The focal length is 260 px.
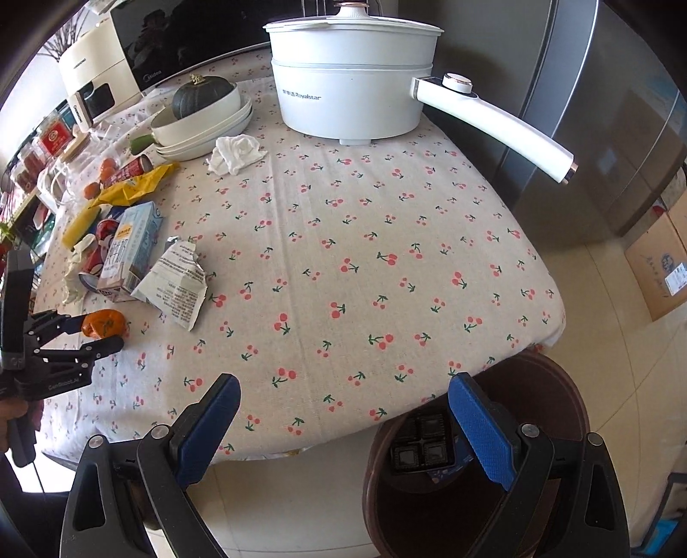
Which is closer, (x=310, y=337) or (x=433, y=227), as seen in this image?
(x=310, y=337)

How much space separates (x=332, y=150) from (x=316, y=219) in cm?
12.8

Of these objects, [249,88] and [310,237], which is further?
[249,88]

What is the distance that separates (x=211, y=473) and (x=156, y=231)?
468 mm

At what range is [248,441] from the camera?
162mm

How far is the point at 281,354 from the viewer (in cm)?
19.0

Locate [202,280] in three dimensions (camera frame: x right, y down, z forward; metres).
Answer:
(-0.124, -0.019, 0.206)

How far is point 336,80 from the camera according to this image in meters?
0.216

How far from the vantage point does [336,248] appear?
23.2cm

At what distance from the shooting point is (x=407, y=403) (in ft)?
0.573

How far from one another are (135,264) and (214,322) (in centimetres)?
13.0

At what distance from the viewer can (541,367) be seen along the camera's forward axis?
0.691ft

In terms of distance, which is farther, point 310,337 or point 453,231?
point 453,231

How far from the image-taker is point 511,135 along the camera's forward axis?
19.7 cm

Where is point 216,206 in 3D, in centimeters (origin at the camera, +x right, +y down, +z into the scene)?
(-14.7, -10.9, 26.2)

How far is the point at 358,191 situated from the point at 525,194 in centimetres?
29.0

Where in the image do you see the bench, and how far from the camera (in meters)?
[387, 258], 0.227 meters

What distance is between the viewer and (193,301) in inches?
7.91
